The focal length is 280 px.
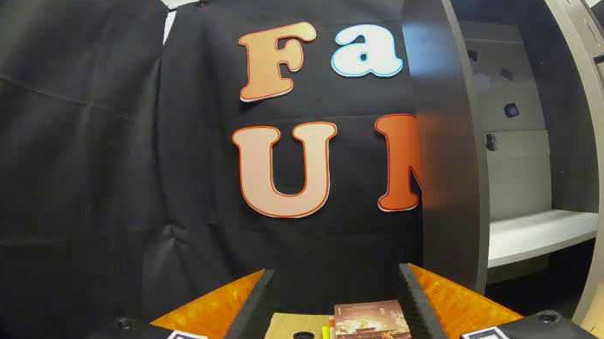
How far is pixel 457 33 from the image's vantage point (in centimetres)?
31.3

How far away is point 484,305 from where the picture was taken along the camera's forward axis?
0.086m

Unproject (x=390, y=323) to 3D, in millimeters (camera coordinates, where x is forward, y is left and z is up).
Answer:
(501, -180, -393)

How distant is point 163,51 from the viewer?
88.0 centimetres

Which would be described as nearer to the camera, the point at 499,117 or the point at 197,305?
the point at 197,305

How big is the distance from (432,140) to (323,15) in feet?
2.148

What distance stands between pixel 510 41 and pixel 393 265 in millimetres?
844

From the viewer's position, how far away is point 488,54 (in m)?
0.575

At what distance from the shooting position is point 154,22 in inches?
32.58

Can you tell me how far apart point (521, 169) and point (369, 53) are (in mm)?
591

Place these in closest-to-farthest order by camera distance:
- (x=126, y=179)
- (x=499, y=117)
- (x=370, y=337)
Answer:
1. (x=370, y=337)
2. (x=499, y=117)
3. (x=126, y=179)

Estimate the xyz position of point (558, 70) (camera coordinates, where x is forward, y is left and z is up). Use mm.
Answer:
(417, -627, 263)

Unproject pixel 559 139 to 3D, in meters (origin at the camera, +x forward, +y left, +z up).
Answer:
(0.466, -0.639, 0.067)

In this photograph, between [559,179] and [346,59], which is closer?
[559,179]

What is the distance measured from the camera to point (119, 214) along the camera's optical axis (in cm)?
66.6

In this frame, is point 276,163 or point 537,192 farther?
point 276,163

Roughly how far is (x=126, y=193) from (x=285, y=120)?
54.6 cm

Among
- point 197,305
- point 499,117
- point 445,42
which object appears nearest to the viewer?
point 197,305

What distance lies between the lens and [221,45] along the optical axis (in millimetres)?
866

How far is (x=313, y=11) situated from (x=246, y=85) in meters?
0.394

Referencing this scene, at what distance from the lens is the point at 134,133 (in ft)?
2.489

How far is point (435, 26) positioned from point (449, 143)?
24.1cm

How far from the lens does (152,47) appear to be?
2.723 feet
